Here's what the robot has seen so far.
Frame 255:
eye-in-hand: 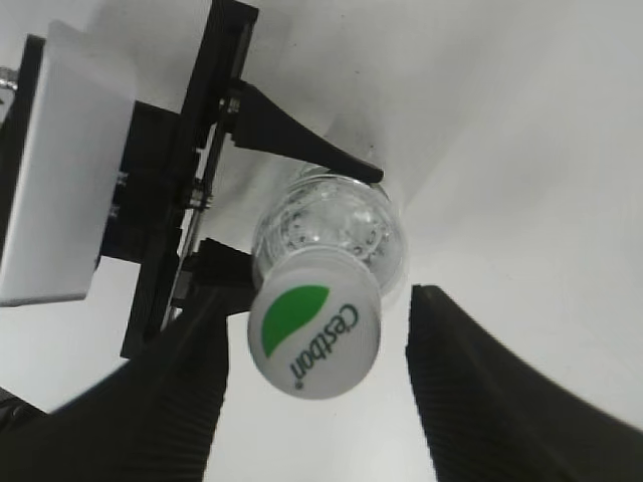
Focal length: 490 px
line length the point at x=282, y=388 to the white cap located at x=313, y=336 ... 14 millimetres
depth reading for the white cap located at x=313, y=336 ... 112 millimetres
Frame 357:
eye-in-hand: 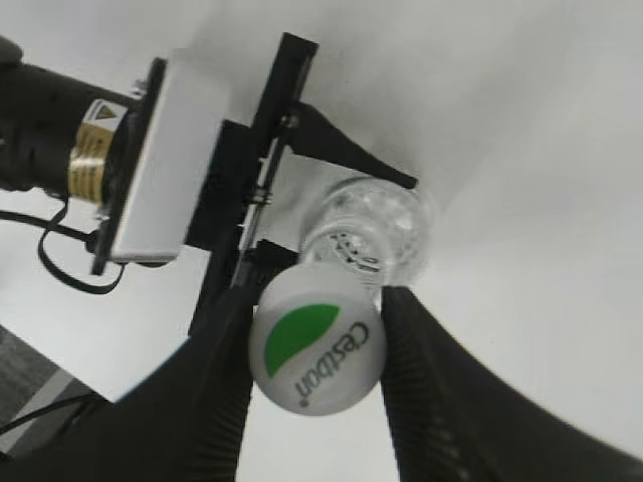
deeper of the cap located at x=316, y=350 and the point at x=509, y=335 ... the point at x=509, y=335
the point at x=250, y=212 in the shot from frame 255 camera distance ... 293 millimetres
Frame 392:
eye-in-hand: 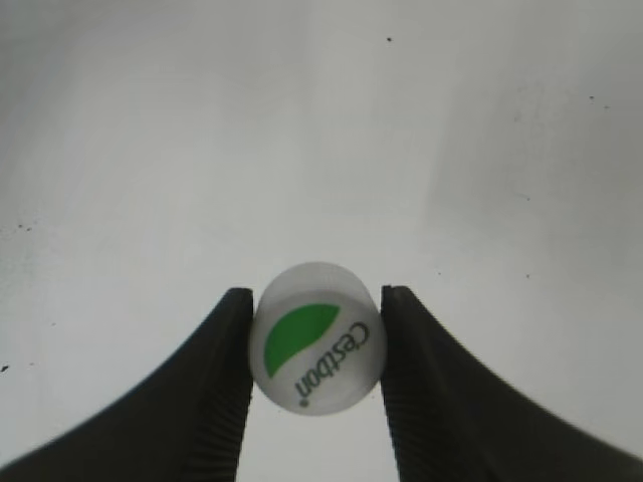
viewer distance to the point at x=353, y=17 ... 170 millimetres
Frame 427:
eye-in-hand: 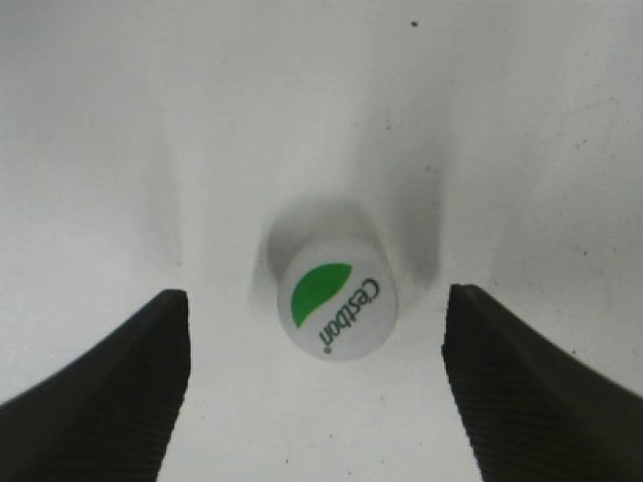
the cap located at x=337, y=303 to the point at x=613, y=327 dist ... 75 millimetres
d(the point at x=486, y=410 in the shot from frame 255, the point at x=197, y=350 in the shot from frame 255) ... 53 millimetres
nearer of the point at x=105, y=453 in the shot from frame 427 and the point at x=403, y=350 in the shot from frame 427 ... the point at x=105, y=453 in the shot from frame 427
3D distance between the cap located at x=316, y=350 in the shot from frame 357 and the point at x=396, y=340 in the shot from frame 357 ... 17 millimetres
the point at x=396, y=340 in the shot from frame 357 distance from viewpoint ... 102 millimetres
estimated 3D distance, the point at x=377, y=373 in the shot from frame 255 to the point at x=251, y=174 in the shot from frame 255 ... 146 millimetres
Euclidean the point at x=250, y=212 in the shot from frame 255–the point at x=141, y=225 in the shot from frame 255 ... 110 millimetres
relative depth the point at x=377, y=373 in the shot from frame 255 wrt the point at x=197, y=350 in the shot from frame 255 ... 216 millimetres
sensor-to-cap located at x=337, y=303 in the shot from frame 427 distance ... 125 millimetres
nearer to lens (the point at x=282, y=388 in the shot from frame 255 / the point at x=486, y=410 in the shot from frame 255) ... the point at x=486, y=410 in the shot from frame 255
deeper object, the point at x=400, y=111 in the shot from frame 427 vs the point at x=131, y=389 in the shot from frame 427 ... the point at x=400, y=111 in the shot from frame 427
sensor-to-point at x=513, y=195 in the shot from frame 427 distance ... 127 millimetres
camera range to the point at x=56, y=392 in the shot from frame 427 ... 76 millimetres
